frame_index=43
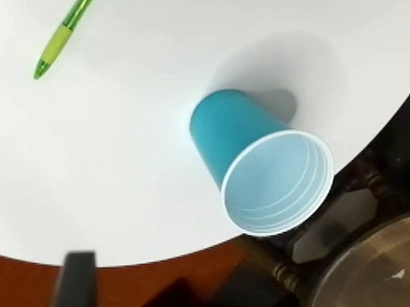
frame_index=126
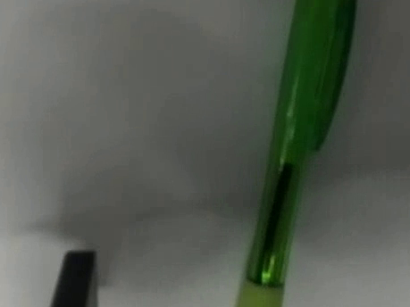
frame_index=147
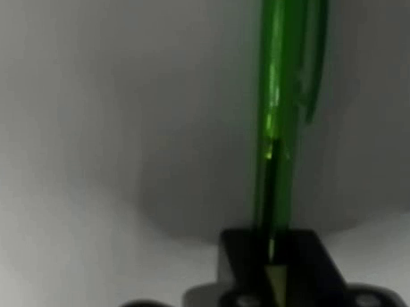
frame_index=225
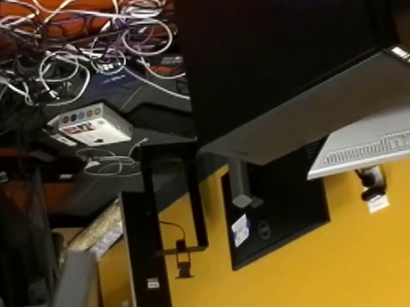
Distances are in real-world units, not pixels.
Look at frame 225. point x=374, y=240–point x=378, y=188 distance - 14.7 centimeters
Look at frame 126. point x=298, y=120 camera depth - 15.9 centimeters
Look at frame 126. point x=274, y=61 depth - 16.0 centimeters
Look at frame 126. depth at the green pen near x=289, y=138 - 16.0 centimeters
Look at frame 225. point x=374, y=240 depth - 188.5 centimeters
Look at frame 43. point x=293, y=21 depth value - 59.6 centimeters
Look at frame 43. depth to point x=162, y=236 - 64.8 centimeters
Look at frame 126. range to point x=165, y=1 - 15.1 centimeters
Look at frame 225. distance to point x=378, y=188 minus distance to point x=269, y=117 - 56.6 centimeters
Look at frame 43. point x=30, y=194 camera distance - 56.0 centimeters
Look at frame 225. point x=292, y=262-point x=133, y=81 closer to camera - point x=133, y=81
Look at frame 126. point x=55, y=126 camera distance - 15.2 centimeters
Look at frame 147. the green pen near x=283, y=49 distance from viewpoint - 15.3 centimeters
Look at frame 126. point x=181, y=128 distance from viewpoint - 15.9 centimeters
